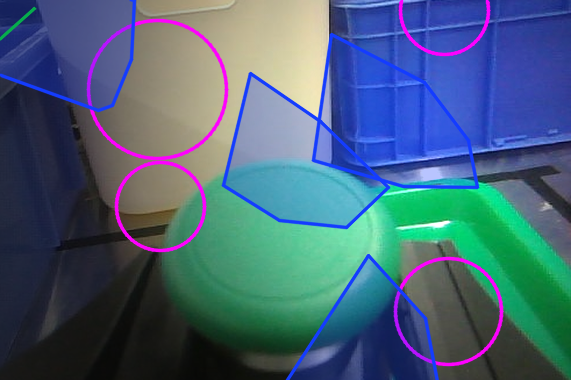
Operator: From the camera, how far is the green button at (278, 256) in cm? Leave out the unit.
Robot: 8
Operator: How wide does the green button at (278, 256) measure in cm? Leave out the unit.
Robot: 4
